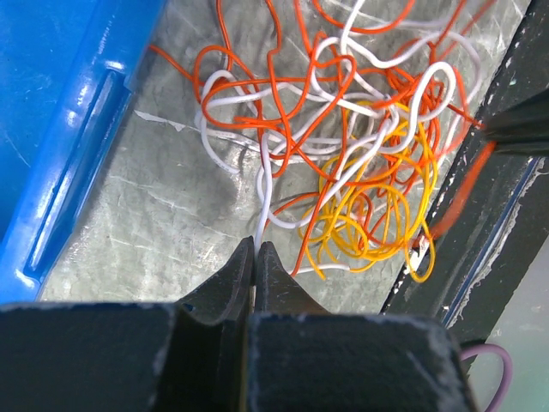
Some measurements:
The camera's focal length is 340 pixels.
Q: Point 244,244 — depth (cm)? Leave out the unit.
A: 13.6
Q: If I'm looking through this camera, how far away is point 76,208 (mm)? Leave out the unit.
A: 128
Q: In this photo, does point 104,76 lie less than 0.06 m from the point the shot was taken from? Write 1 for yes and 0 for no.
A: 0
